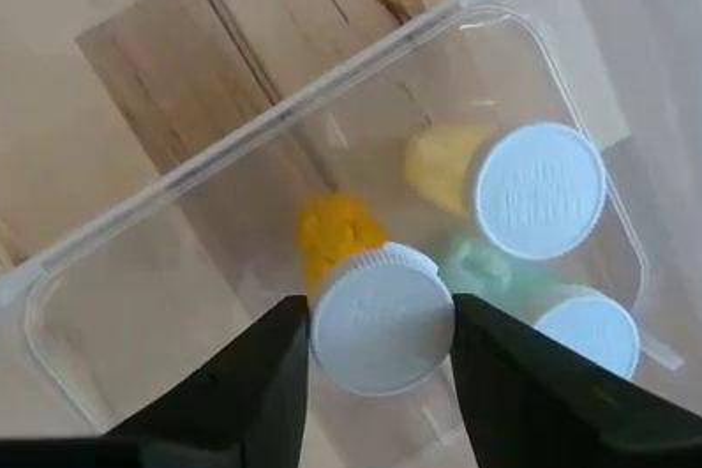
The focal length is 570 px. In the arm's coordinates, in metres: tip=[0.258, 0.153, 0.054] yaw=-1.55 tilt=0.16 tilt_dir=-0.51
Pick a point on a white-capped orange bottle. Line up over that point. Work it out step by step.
White-capped orange bottle: pixel (364, 299)
Going straight down, the gripper lands at: (386, 315)
Offset right in the image ~ -0.005 m
Offset up in the image ~ 0.006 m
Image right, in the arm's axes = (cos(yaw), sin(yaw)) = (cos(-1.55), sin(-1.55)) = (0.021, -1.000)
Image up, in the arm's axes = (-sin(yaw), cos(yaw)) = (1.000, 0.021)
Move = offset right * image right + offset up * image up = -0.005 * (0.021, -1.000) + 0.006 * (1.000, 0.021) = (0.006, 0.005) m
Goal = tip + move = (0.258, 0.153) + (0.006, 0.005) = (0.264, 0.158) m
Distance to move = sqrt(0.006**2 + 0.005**2) = 0.008 m
Lined up to begin with (within 0.02 m)? 0.008 < 0.02, so yes
